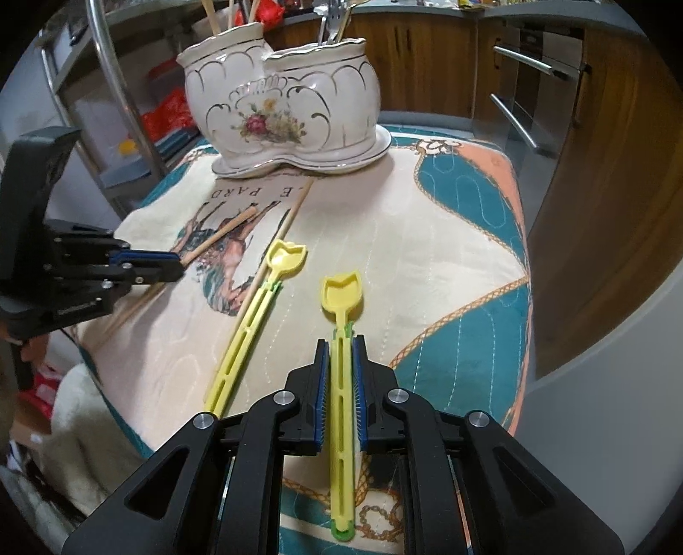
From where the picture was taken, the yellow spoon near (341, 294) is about 14.6 cm away.
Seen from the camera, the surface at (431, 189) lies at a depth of 19.5 cm.
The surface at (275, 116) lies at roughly 17.0 cm from the camera.
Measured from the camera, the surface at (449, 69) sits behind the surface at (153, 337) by 84.2 cm.
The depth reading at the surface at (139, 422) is 11.3 cm.
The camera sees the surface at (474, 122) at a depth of 117.6 cm.
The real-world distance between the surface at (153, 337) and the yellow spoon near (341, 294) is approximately 13.7 cm.
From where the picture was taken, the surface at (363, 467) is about 9.6 cm away.
